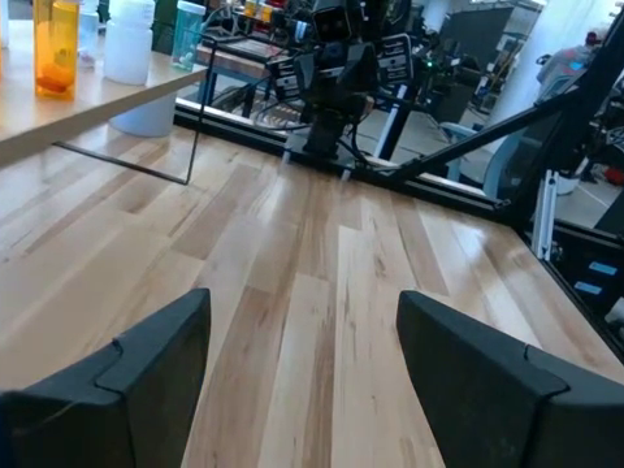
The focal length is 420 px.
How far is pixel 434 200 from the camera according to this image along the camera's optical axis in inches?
29.90

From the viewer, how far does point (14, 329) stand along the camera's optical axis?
10.29 inches

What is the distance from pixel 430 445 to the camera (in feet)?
0.963

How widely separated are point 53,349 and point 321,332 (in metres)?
0.204

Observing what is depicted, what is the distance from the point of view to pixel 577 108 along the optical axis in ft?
2.213

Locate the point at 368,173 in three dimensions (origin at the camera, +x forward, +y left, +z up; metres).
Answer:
(0.743, -0.096, 0.105)

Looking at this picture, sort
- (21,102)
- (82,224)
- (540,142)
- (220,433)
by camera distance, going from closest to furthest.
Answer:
(21,102), (220,433), (82,224), (540,142)

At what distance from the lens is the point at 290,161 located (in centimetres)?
73.2

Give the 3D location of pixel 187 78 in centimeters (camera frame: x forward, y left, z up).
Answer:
(40.7, 12.3, 15.4)

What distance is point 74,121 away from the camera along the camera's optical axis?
0.228 metres

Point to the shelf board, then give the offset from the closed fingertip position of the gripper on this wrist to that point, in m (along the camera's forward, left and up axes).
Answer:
(13, 124), offset (0.080, 0.144, 0.073)

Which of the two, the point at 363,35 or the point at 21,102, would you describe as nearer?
the point at 21,102

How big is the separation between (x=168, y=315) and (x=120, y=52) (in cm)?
29.1

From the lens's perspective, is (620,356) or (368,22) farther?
(368,22)

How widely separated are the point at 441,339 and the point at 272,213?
45.2 centimetres

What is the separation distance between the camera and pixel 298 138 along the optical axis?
0.759m

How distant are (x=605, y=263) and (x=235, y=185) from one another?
0.662m

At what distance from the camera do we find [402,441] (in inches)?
11.37
